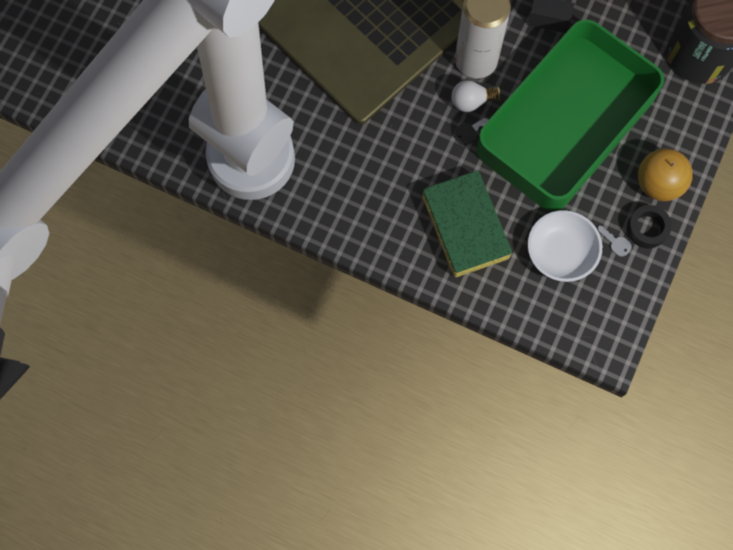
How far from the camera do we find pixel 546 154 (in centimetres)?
125.7

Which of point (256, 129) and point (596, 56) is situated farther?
point (596, 56)

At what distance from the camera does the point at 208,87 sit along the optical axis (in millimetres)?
1043

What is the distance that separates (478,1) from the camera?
3.827 ft

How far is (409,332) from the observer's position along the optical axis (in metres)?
2.060

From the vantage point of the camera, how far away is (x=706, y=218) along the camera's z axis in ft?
6.949

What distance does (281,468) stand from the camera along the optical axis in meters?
1.992

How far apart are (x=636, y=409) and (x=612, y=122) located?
0.899 metres

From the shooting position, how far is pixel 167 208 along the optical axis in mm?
2135

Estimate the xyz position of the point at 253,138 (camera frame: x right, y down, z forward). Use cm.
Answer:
(-12.1, -14.6, 111.4)

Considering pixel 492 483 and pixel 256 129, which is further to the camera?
pixel 492 483

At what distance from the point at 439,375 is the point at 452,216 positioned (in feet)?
2.840

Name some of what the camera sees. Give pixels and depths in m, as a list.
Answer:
- key [467,132]: 1.265 m

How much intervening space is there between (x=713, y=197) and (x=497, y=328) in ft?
3.624

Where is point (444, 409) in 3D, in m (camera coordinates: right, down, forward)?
(0.152, 0.262, 2.019)

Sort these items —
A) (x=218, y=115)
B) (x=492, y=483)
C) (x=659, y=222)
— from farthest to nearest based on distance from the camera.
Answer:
(x=492, y=483)
(x=659, y=222)
(x=218, y=115)

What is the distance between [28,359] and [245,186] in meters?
1.026

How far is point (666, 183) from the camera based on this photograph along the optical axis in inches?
47.02
